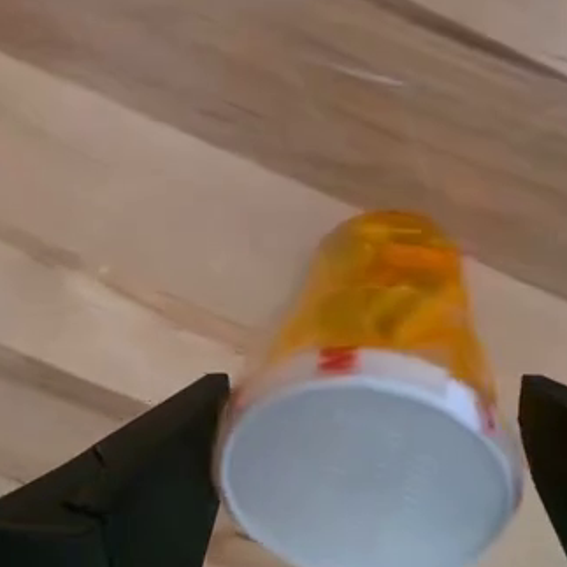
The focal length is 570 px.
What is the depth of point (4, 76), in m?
0.13
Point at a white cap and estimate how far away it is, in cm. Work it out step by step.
Pixel: (367, 462)
Edges: (229, 432), (516, 504)
Size in the image = √((516 − 229)² + (504 − 432)²) = 296 px
True size ≈ 4.1 cm
Depth = focal length × true size / size in the image = 570 × 4.1 / 296 = 7.9 cm
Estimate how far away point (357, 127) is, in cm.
12.8
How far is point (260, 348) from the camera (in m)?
0.17
